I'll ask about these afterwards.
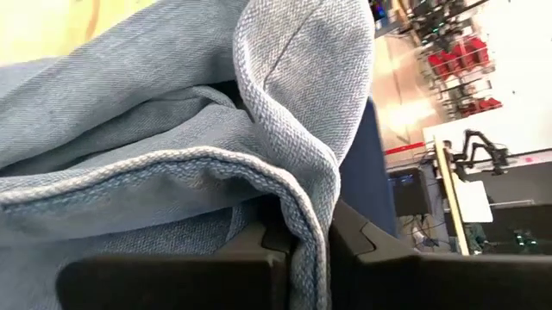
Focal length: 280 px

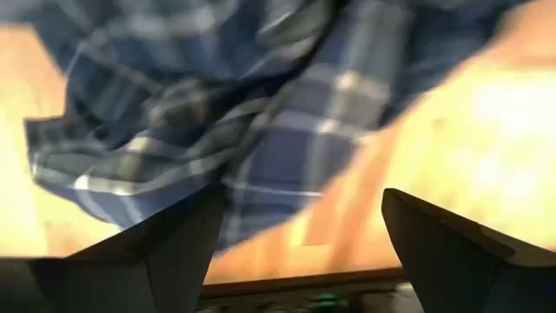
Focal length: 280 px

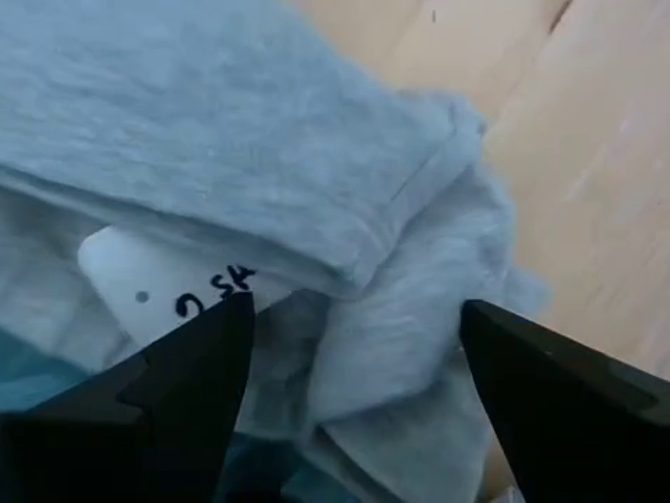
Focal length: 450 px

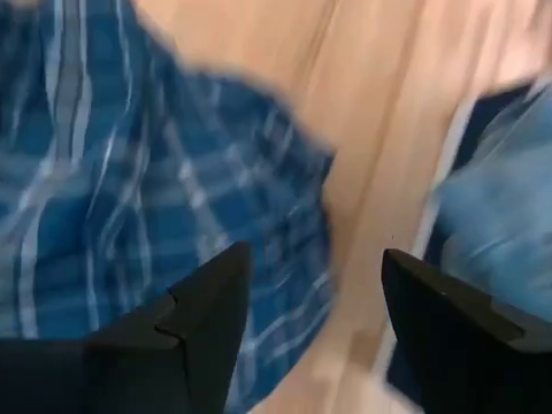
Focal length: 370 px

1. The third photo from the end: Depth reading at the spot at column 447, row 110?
21.4 cm
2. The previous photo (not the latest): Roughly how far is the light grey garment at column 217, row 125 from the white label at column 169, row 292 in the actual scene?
3.9 cm
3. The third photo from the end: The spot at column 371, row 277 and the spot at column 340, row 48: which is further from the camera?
the spot at column 371, row 277
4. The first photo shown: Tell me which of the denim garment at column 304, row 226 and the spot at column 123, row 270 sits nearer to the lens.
the spot at column 123, row 270
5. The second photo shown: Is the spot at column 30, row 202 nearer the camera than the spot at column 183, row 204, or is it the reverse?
the spot at column 183, row 204
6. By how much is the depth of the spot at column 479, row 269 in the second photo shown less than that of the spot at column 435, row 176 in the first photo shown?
247.9 cm
